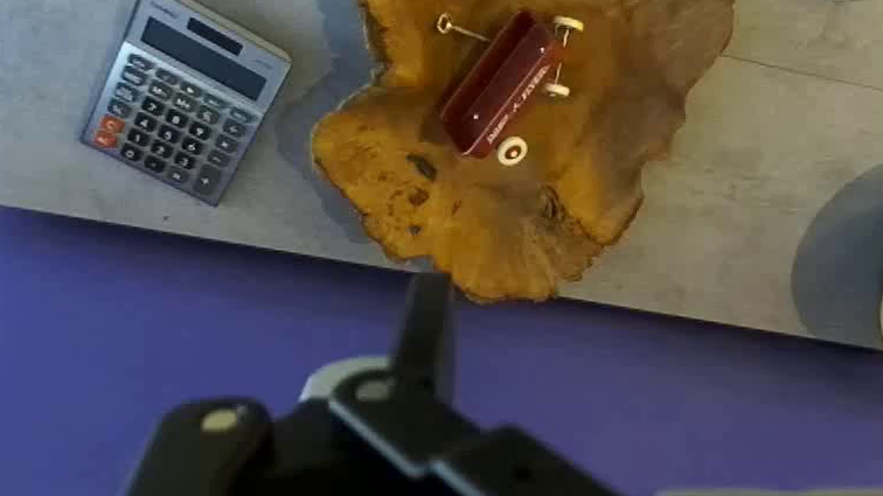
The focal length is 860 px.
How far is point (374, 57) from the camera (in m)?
0.55
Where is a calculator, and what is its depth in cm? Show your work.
Location: (193, 83)
Edge pixels: (115, 58), (257, 129)
Size in pixels = √((257 - 115)² + (129 - 58)²) = 159 px
True size ≈ 10.3 cm
Depth = focal length · true size / size in pixels = 860 · 10.3 / 159 = 55.7 cm
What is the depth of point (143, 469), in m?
0.10
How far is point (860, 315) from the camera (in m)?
0.72
